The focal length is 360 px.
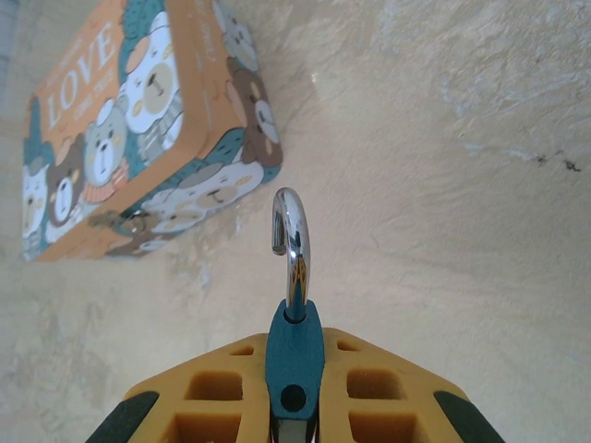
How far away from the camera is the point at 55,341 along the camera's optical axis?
358mm

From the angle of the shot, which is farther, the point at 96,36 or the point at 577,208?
the point at 96,36

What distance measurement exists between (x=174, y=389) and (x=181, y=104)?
11.9cm

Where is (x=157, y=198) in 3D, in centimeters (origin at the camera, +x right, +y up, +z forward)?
(-7.5, 1.2, 19.4)

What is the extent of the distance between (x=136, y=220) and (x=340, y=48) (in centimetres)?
15.1

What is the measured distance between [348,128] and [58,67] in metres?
0.200

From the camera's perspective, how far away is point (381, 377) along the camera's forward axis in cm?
7.3

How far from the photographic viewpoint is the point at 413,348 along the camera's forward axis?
15.3 cm

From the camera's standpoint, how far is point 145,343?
0.268 meters

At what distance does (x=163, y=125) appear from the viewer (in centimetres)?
15.5

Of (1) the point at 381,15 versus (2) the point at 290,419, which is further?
(1) the point at 381,15

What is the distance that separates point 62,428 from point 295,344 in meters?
0.372

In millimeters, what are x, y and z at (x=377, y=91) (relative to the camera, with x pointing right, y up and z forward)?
(40, 64, 179)

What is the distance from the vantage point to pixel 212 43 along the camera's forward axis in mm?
192

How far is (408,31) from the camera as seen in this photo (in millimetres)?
173

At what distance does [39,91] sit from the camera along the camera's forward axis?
255 mm

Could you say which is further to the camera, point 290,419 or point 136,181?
point 136,181

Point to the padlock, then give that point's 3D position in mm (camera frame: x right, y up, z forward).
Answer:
(294, 354), at (-1, -27, 73)
